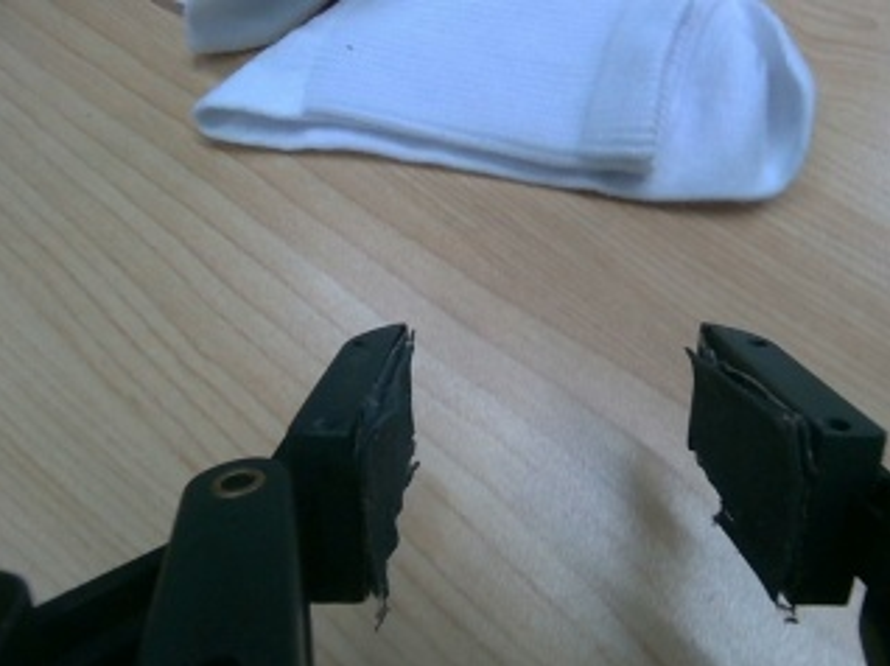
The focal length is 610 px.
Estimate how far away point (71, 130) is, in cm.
18.8
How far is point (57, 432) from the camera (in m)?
0.141
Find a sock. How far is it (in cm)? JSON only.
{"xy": [625, 99], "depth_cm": 16.7}
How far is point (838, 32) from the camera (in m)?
0.193
